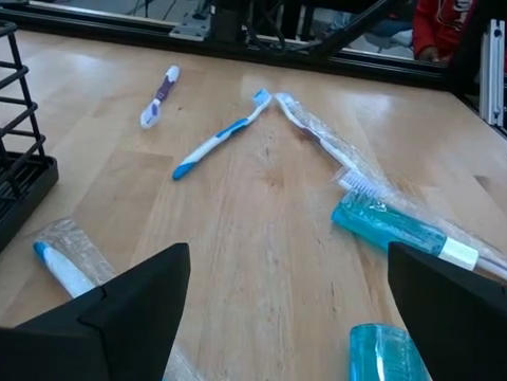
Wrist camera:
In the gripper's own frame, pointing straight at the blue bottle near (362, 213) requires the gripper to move down.
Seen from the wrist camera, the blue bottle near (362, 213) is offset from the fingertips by 6.3 centimeters right.
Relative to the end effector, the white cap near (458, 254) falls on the right.
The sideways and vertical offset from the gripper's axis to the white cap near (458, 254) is 11.4 centimeters right and 5.0 centimeters down.
